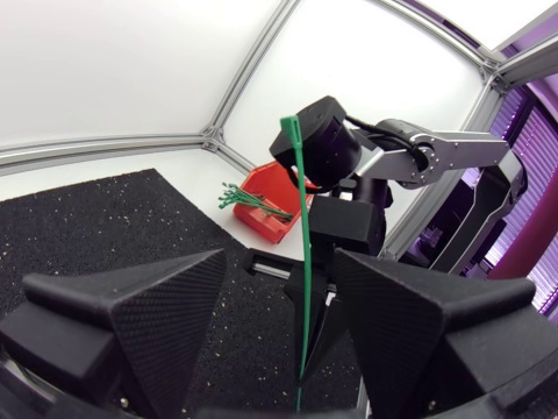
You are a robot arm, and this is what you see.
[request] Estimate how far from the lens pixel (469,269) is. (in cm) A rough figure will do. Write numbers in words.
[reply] one hundred sixty centimetres
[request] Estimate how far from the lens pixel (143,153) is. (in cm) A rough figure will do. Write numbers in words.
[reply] sixty-one centimetres
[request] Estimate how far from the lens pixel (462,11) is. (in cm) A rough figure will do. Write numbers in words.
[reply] forty-three centimetres
